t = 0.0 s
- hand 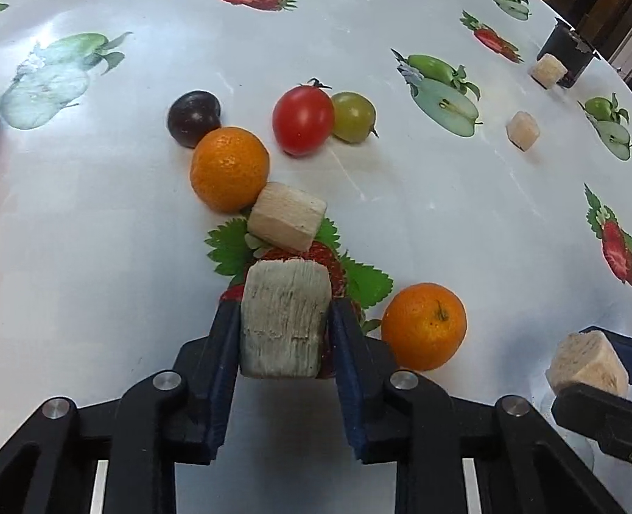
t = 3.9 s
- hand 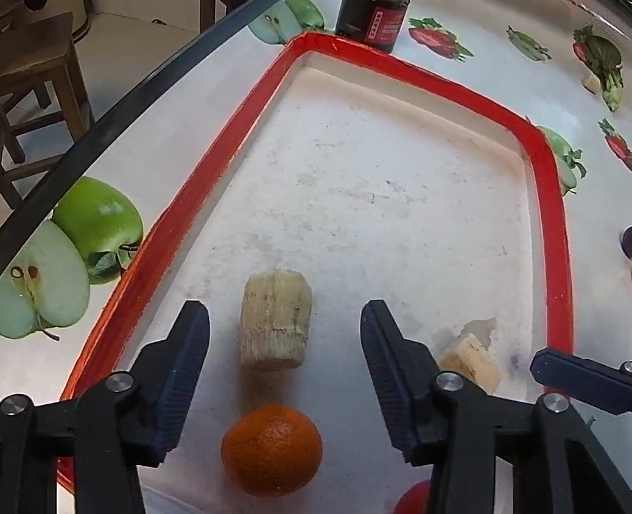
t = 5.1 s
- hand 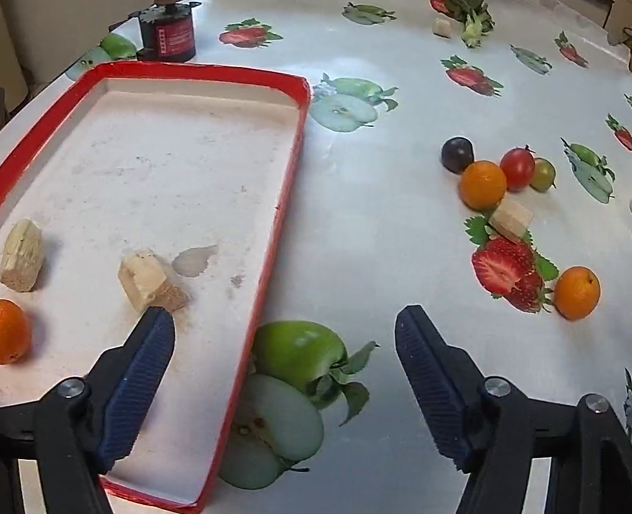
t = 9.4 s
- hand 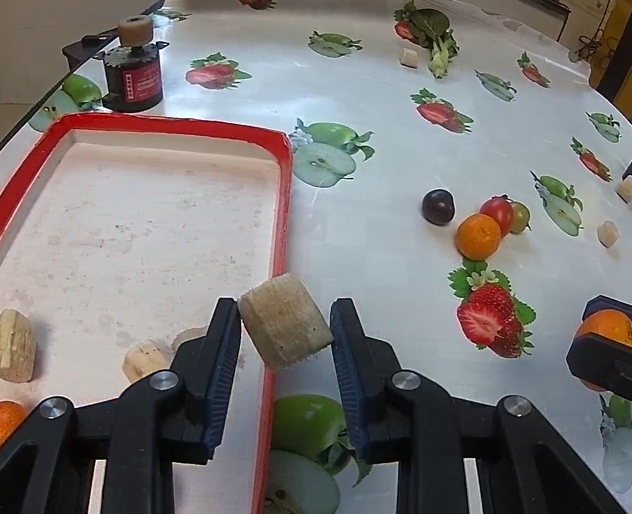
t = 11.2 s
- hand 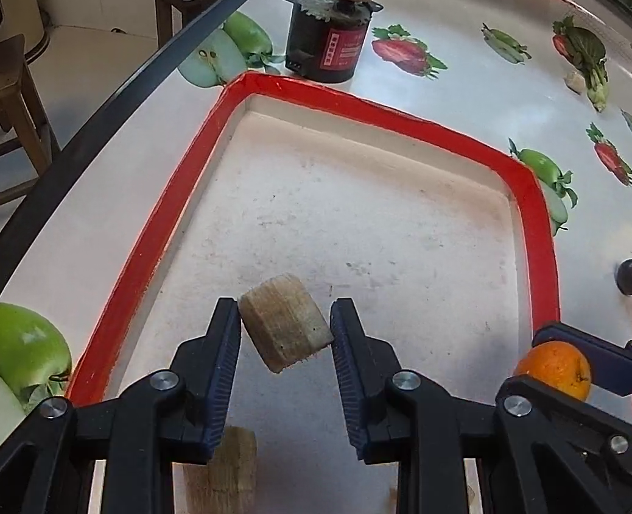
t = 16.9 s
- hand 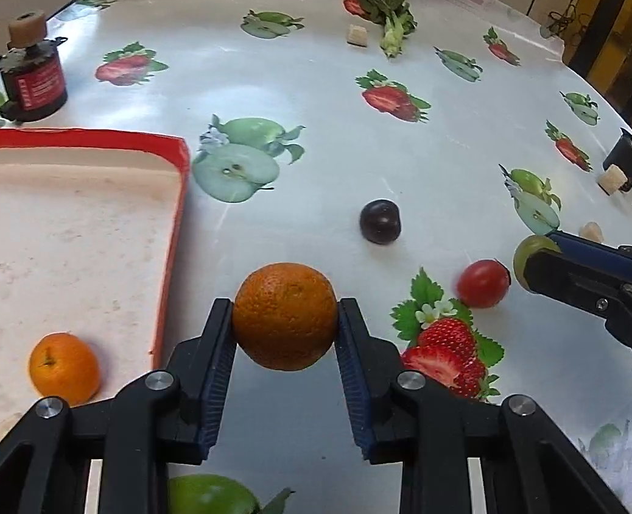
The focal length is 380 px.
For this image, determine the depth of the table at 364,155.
288 mm.
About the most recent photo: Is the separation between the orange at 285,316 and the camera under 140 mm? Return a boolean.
True
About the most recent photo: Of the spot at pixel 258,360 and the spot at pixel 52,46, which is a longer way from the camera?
The spot at pixel 52,46.
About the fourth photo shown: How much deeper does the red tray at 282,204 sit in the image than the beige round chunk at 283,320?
135 mm.
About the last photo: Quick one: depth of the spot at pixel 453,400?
77 mm.
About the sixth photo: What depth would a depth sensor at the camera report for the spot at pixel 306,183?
259 mm.
